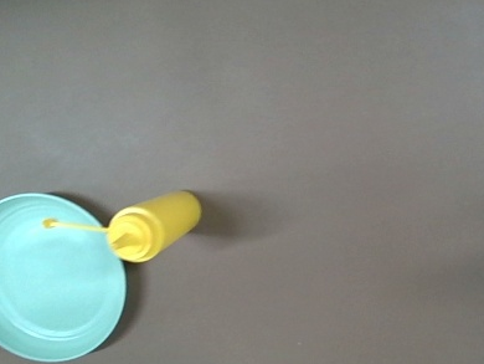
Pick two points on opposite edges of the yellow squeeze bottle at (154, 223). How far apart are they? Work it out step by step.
Real span ≈ 4.8 cm
Edges: (140, 202), (169, 245)
Apparent span = √((169 − 140)² + (245 − 202)²) = 52 px
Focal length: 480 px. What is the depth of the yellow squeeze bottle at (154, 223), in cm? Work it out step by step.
Distance from the camera = focal length × real span ÷ apparent span = 480 × 4.8 ÷ 52 = 44.3 cm
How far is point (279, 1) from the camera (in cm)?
49.6
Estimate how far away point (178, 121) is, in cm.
52.4
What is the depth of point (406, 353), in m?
0.545
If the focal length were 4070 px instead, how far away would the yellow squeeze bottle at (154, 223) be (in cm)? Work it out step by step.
Distance from the camera = focal length × real span ÷ apparent span = 4070 × 4.8 ÷ 52 = 375.7 cm
